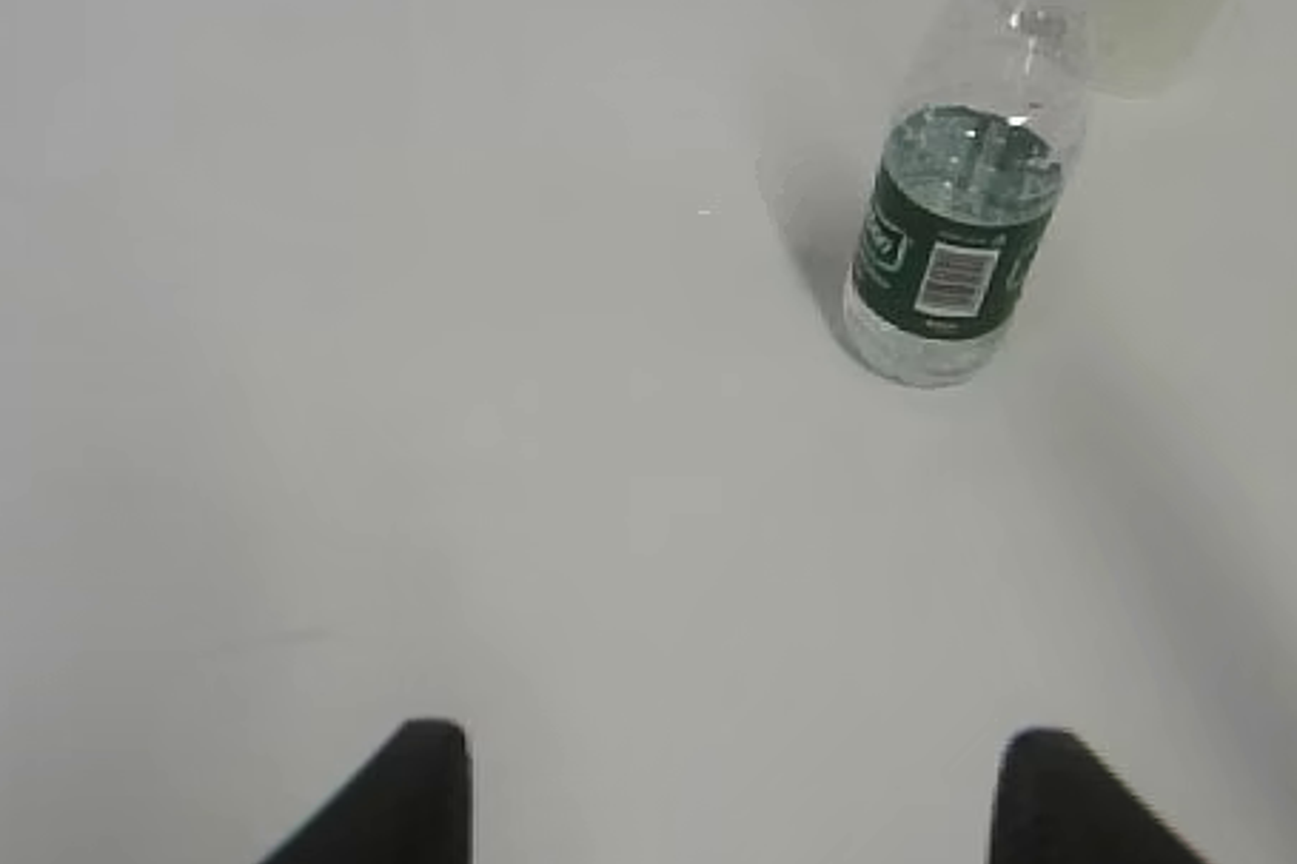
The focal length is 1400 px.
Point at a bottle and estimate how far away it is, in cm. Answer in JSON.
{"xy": [984, 141], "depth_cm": 38.5}
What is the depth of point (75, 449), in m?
0.422
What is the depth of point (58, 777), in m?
0.352
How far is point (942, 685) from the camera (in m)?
0.390
